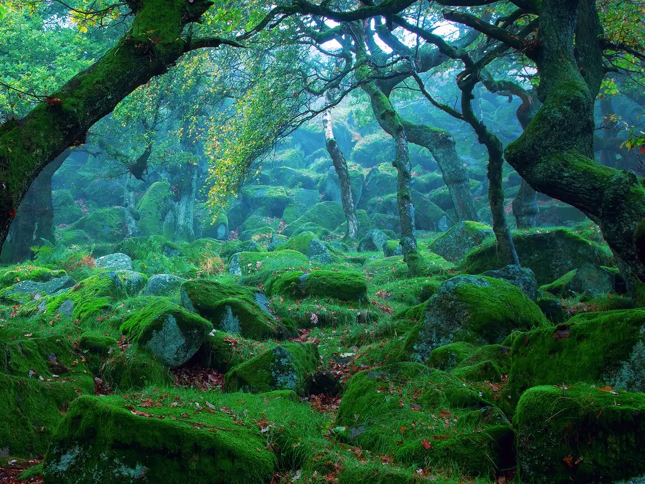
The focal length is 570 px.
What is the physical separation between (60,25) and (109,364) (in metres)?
25.0

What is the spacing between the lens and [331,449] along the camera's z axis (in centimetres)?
548

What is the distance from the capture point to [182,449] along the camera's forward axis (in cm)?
506

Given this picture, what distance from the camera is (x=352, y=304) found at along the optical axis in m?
12.4

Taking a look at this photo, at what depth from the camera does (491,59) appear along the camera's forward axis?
1161 centimetres

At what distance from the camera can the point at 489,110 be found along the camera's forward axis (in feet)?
148

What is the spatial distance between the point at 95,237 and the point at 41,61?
1309 cm

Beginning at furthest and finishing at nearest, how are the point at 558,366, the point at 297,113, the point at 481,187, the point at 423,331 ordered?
the point at 481,187 > the point at 297,113 > the point at 423,331 > the point at 558,366

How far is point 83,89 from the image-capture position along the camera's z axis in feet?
25.9

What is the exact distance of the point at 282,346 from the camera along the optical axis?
820cm

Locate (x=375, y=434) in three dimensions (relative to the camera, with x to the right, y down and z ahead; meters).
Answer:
(0.52, 1.89, 5.74)

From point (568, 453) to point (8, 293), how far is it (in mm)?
14014

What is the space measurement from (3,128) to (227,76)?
18.1 m

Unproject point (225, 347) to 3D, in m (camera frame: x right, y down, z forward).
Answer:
(-1.58, 1.70, 9.24)

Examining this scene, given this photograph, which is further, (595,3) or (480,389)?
(595,3)

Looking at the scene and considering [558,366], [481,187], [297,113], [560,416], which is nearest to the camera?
[560,416]

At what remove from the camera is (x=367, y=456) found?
535cm

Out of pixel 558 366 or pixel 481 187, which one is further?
pixel 481 187

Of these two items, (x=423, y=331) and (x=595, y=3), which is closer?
(x=423, y=331)

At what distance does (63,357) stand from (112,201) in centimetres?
3381

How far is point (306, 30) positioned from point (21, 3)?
11562mm

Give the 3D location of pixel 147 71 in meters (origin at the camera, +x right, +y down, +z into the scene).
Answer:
(-2.61, -2.55, 8.33)

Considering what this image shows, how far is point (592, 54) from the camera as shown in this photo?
1083 centimetres
